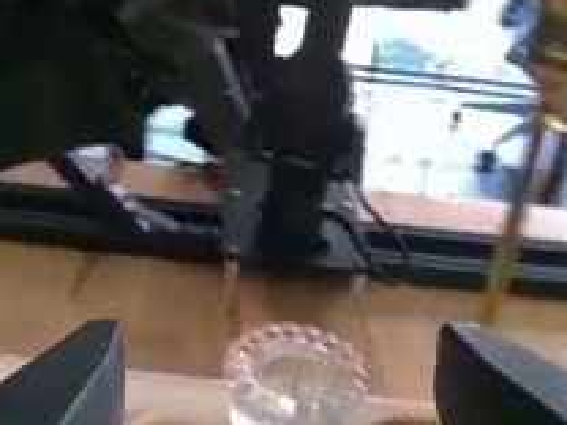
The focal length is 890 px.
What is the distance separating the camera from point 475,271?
0.777 meters

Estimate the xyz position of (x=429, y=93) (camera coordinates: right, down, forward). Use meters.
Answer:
(0.603, -0.500, 3.766)

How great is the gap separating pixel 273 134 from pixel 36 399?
24.95 inches

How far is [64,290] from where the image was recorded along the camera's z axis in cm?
67.4

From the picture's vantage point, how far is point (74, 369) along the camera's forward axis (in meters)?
0.087

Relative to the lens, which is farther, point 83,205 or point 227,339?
point 83,205

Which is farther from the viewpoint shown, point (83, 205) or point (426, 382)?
point (83, 205)

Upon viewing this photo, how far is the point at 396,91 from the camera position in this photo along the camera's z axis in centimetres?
378.0

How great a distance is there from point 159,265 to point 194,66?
1.334ft

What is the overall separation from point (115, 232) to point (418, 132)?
2.987m

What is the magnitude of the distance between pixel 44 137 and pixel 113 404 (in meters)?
0.292

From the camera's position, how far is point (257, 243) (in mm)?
747

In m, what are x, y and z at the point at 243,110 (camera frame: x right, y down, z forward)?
(-0.017, -0.042, 0.358)

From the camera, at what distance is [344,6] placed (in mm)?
677

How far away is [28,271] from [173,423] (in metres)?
0.377

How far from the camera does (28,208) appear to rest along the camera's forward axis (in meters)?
0.753

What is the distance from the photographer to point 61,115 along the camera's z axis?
36.6 cm

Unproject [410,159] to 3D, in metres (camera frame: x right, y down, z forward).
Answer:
(0.473, -0.204, 3.407)

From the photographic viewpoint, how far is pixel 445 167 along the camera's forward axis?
3.370 meters

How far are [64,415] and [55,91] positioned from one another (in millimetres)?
305
